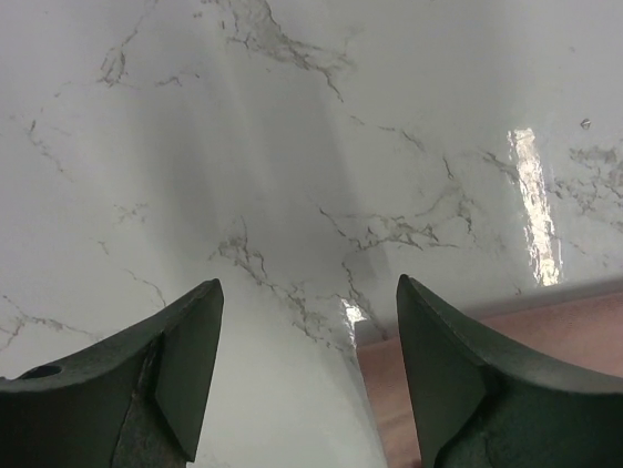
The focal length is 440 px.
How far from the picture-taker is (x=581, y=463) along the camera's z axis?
5.3 centimetres

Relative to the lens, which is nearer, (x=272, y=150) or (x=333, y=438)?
(x=272, y=150)

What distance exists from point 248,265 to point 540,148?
0.110 metres

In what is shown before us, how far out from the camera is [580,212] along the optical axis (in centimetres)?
15.1

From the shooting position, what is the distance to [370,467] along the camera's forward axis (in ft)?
0.636

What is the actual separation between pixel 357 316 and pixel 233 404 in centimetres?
6.8

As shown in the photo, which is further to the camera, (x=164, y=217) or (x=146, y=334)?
(x=164, y=217)

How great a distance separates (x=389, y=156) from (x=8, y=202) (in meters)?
0.141

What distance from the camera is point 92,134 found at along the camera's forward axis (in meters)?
0.151

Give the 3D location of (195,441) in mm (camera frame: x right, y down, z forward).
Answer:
(-31, 56, 116)

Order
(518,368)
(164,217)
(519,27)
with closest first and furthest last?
(518,368), (519,27), (164,217)

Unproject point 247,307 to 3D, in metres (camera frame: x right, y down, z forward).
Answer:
(-0.025, 0.029, 0.170)

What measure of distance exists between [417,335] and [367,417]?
8.0 cm

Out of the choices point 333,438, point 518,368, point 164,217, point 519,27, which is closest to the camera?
point 518,368

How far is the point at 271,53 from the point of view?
13.9 centimetres

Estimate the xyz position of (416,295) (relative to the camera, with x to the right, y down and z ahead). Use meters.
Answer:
(0.030, 0.018, 0.125)

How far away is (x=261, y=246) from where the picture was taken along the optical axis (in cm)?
16.1

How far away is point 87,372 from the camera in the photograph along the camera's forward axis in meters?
0.072

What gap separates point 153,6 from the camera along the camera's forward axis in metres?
0.136

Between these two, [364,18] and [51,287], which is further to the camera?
[51,287]

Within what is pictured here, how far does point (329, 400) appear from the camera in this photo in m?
0.183

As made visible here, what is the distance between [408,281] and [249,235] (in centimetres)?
5.9

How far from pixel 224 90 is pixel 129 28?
0.117ft
